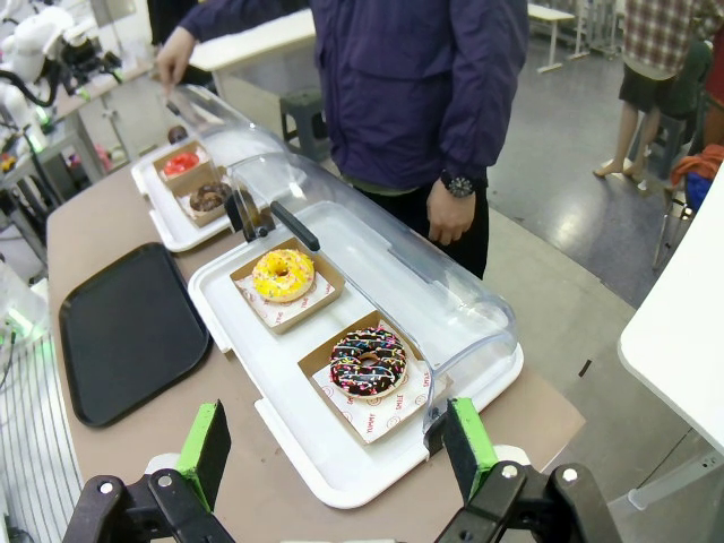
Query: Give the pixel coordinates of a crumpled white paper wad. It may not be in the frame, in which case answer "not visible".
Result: not visible
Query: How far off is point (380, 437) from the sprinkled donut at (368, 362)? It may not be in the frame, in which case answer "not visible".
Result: roughly 0.092 meters
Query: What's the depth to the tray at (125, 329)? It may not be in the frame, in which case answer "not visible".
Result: roughly 0.614 meters
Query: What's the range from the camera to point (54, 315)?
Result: roughly 0.657 meters
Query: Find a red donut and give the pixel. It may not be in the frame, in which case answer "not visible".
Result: (181, 164)
